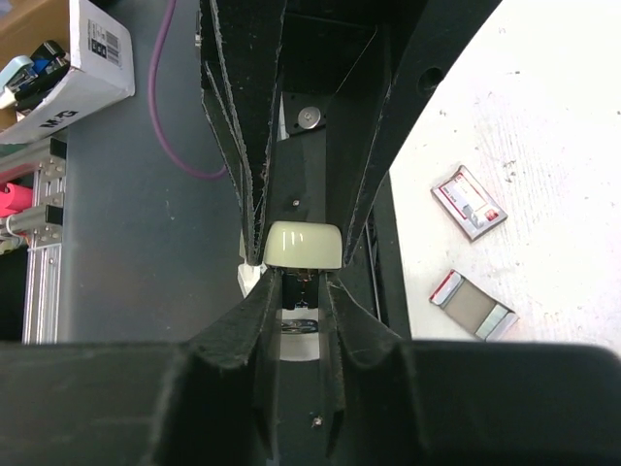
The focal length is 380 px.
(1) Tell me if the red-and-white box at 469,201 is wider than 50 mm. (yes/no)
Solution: no
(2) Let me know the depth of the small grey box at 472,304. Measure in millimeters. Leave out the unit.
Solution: 360
